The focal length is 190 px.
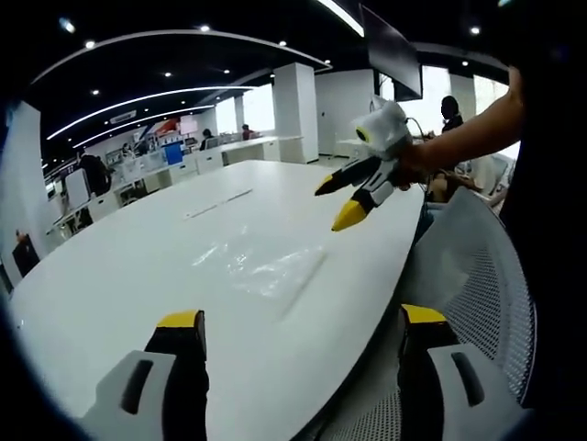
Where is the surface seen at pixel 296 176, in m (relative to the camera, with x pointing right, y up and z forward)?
(-0.008, 0.202, 0.874)

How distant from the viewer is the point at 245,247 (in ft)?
1.331

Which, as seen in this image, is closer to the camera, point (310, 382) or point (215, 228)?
point (310, 382)

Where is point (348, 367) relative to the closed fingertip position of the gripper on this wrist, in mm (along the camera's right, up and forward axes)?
(61, -120, 51)

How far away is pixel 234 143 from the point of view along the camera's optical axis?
3546 millimetres

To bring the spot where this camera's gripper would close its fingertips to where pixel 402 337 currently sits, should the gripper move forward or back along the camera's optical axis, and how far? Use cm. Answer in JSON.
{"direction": "back", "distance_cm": 5.0}

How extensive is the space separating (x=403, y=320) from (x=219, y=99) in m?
7.768

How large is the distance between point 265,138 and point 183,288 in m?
3.988

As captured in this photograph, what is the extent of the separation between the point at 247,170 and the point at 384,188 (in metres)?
0.977

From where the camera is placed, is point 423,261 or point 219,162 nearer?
point 423,261

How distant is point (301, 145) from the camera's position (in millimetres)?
4176

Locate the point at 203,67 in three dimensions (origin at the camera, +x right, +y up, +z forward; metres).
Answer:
(-2.388, 3.842, 3.276)

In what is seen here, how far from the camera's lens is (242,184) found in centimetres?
83.7

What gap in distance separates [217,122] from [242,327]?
7.591 meters

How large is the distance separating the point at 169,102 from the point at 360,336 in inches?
298.60

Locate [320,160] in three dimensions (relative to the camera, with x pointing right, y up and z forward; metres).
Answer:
(0.570, 1.562, 4.822)

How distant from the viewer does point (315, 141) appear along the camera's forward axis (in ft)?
15.083

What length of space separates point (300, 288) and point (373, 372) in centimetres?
17.5

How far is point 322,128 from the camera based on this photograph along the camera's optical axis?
16.125ft

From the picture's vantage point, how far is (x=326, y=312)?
25.3 cm

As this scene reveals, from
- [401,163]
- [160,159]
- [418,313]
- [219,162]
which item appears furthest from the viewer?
[219,162]

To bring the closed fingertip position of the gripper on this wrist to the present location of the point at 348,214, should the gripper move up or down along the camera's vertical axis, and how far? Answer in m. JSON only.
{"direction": "up", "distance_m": 0.059}

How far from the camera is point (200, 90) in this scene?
468.6 cm

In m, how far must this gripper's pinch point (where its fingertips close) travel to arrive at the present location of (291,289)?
0.183

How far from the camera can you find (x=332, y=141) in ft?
16.056

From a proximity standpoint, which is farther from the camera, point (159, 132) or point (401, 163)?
point (159, 132)

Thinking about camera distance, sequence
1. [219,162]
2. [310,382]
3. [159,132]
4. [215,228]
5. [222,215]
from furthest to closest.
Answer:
1. [159,132]
2. [219,162]
3. [222,215]
4. [215,228]
5. [310,382]
